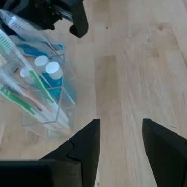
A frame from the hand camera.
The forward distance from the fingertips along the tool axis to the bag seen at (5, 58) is 11.7 cm.
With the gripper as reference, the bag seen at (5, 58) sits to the left.
